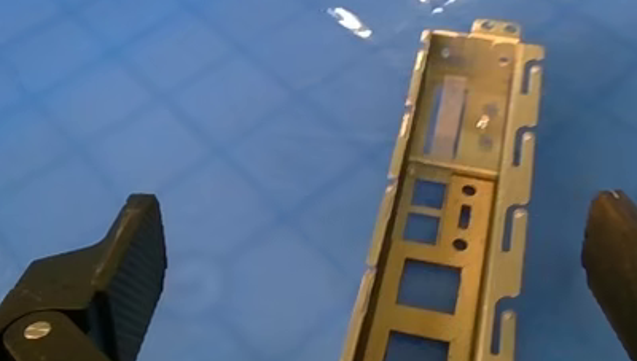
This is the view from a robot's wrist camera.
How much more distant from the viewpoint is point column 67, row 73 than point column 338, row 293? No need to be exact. 46 mm.
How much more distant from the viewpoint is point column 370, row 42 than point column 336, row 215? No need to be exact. 36 mm.
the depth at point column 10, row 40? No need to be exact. 213 mm.
